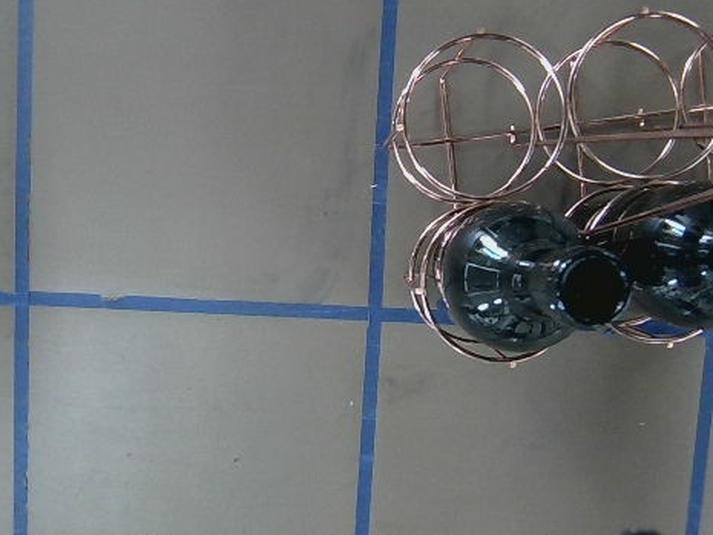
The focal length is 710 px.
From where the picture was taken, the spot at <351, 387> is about 0.497 meters away.
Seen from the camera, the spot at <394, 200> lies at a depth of 0.488 meters.
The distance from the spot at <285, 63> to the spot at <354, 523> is 0.325 meters.
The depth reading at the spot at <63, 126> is 0.480 meters.
